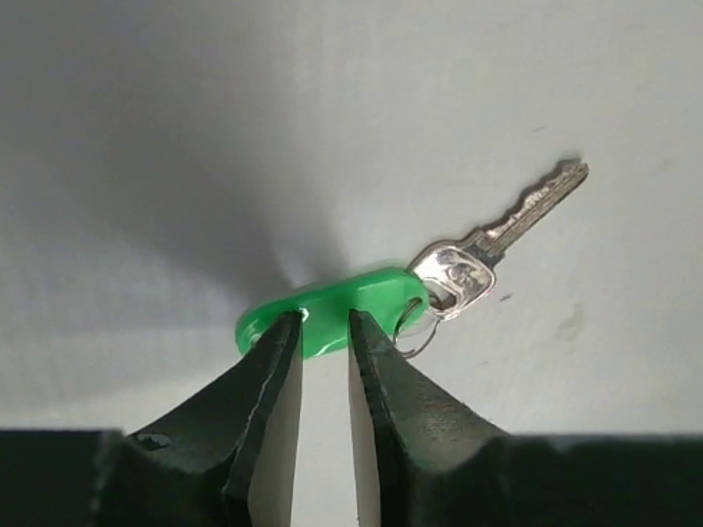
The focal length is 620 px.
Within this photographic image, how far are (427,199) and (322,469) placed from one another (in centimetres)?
10.7

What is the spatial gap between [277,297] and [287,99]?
0.05 metres

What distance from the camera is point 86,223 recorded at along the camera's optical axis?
113mm

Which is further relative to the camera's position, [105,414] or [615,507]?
[105,414]

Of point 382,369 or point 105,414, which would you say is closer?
point 382,369

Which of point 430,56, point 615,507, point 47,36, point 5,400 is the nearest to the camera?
point 615,507

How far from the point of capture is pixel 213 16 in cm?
9.4

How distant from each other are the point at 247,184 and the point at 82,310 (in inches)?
1.75

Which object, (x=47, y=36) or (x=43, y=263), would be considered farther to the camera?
(x=43, y=263)

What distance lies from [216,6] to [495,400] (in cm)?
15.3

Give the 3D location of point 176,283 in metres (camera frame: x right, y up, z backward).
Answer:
(-0.037, -0.004, -0.129)

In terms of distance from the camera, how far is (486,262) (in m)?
0.15

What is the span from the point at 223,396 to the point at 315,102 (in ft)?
0.17

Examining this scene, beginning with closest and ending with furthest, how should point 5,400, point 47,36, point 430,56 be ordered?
point 47,36, point 430,56, point 5,400

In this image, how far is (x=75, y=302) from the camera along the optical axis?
0.12 meters

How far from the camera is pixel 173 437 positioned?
7.4cm

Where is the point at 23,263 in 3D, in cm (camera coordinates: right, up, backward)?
(-6.2, 0.0, -11.5)

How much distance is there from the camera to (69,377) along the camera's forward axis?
5.45 inches

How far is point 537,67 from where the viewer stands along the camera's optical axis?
0.12 m

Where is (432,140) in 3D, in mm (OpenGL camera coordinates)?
(16, 24, -123)

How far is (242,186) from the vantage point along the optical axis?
0.12 metres

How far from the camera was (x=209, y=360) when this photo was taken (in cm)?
14.8

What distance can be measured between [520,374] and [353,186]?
10.1 centimetres
